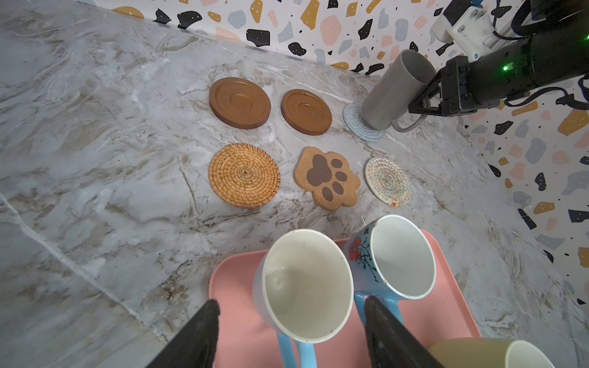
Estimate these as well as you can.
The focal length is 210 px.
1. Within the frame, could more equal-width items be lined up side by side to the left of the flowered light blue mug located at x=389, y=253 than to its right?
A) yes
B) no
A)
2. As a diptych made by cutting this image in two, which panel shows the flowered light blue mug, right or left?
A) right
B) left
A)
